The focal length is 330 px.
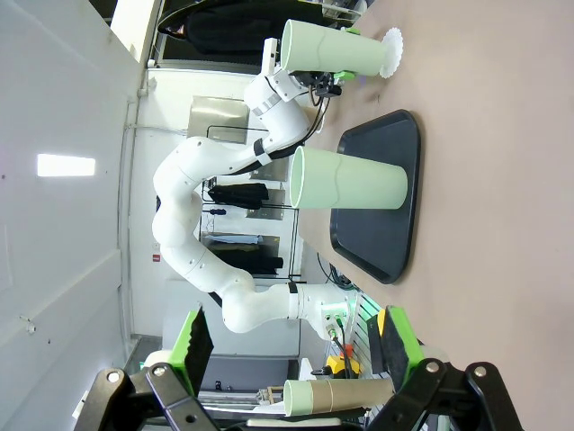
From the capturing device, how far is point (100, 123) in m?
2.993

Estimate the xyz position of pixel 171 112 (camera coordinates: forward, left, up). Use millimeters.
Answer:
(4157, 1587, 1412)

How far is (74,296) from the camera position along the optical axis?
8.550 feet

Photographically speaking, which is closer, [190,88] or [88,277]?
[88,277]

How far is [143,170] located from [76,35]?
2.229m

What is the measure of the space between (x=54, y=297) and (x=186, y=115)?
2.897 meters

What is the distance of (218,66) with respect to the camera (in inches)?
168.34

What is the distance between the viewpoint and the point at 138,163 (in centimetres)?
409.6

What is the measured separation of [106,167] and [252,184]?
71.07 inches

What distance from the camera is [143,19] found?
11.296ft

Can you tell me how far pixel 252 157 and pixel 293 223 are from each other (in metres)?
3.540

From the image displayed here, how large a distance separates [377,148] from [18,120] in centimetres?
230.4

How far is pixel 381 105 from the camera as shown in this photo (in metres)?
0.549

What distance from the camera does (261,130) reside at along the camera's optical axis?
4310mm

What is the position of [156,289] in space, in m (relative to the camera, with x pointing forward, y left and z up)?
(4.160, 1.797, -1.002)

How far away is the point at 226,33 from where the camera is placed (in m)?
2.116

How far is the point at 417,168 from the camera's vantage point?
417 mm

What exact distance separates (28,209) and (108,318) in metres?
2.065

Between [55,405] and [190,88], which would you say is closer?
[55,405]

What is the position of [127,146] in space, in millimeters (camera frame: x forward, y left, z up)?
(3835, 2069, 905)

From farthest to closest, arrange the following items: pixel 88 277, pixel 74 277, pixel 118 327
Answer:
pixel 118 327
pixel 88 277
pixel 74 277

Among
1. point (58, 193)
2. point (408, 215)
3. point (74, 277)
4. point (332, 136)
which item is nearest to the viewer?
point (408, 215)

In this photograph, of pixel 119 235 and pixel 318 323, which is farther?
pixel 119 235
